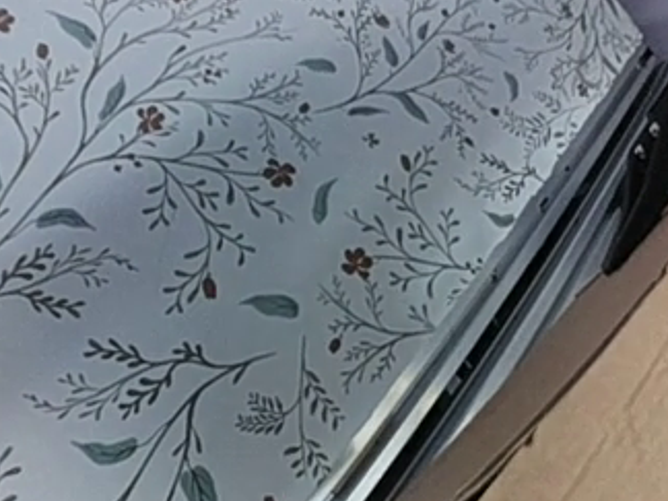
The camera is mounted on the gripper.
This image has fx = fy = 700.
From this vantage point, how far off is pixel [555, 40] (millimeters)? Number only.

561

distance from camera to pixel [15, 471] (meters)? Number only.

0.255

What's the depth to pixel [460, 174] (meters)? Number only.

0.440

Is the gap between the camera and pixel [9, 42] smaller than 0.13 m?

no

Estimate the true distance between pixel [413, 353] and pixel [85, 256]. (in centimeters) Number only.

17.7

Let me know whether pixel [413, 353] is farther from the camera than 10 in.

yes

